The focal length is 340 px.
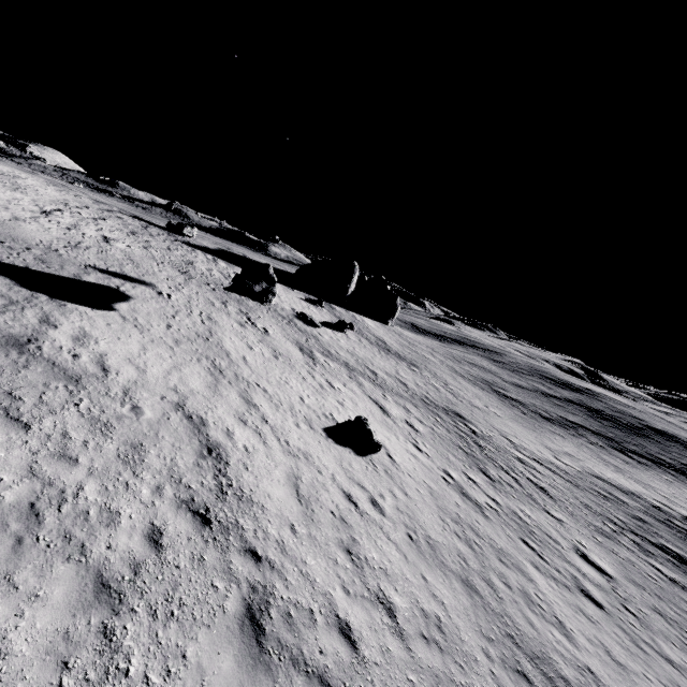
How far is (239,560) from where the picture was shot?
23.0ft

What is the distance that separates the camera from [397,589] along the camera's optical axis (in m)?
8.46

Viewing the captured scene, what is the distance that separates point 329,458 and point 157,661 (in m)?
7.70

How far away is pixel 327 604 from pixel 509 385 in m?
53.3

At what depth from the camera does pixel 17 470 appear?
6.21 m

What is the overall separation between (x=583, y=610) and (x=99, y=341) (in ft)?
60.4

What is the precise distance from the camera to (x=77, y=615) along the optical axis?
193 inches

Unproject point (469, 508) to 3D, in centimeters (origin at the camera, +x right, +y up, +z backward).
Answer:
(529, -691, -1440)

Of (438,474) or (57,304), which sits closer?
(57,304)

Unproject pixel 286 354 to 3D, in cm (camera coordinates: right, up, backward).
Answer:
(-336, -66, -2008)

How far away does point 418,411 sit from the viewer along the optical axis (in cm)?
2384

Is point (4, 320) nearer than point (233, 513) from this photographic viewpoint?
No

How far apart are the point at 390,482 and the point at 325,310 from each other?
30182mm

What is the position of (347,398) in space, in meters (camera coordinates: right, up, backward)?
(0.21, -3.04, -18.91)

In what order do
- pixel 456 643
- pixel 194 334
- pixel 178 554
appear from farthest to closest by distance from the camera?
pixel 194 334 > pixel 456 643 > pixel 178 554

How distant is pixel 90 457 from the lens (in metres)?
7.23

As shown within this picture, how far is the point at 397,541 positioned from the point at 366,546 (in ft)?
4.44

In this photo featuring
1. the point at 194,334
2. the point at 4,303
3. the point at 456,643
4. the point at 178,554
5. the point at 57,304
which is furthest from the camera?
the point at 194,334

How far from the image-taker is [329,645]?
640 centimetres

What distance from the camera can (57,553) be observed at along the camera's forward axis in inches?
213

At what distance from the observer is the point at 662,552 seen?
1916cm

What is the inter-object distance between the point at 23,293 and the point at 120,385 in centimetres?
539

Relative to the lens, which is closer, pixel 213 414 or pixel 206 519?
pixel 206 519
